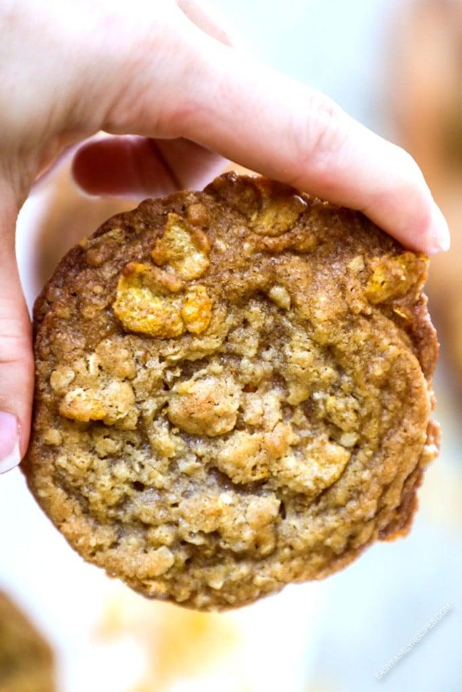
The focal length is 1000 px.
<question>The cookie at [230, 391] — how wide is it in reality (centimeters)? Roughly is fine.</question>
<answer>Just about 8 centimeters.</answer>
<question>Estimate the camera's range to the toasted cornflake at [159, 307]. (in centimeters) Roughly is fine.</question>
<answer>Around 18 centimeters.</answer>
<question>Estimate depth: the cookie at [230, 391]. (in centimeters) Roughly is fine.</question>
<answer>19 centimeters.</answer>
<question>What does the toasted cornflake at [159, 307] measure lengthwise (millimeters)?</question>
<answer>Around 17 millimeters, longest side.</answer>
